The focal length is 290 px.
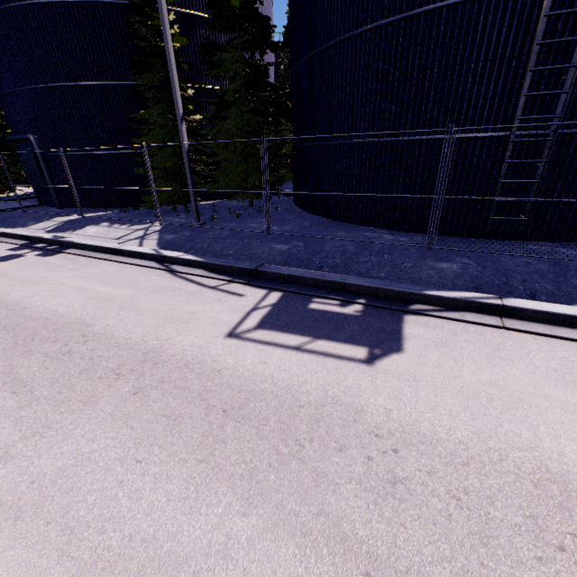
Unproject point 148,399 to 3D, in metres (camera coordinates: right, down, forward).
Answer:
(-1.80, 1.43, 3.70)

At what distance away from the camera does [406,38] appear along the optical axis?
27.2 ft

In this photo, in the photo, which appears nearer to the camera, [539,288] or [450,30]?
[539,288]

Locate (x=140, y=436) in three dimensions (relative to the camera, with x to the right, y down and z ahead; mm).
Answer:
(-1653, 1653, 3215)

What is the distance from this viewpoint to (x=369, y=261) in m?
8.12

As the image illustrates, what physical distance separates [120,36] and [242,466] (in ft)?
63.0

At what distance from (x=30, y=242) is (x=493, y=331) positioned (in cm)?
1451

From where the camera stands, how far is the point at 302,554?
2230 millimetres

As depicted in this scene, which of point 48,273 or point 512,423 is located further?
point 48,273

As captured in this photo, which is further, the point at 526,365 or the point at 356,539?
the point at 526,365

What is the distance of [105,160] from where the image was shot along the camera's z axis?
51.9 feet

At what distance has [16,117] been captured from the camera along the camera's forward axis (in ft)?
53.1

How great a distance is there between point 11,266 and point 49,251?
145 centimetres

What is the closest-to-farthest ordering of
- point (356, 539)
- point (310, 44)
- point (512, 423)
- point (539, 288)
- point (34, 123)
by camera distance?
point (356, 539) → point (512, 423) → point (539, 288) → point (310, 44) → point (34, 123)

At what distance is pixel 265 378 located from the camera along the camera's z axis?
157 inches

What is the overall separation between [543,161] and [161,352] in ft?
33.7

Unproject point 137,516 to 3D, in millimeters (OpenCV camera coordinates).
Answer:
(-1312, 1977, 2506)

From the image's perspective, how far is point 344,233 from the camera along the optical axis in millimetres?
10352

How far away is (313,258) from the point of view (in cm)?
827

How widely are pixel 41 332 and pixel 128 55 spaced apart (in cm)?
1552

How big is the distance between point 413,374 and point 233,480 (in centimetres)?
263

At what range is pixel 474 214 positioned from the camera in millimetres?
8992

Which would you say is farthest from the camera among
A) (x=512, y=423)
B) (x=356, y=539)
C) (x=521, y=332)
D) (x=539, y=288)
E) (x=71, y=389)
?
(x=539, y=288)
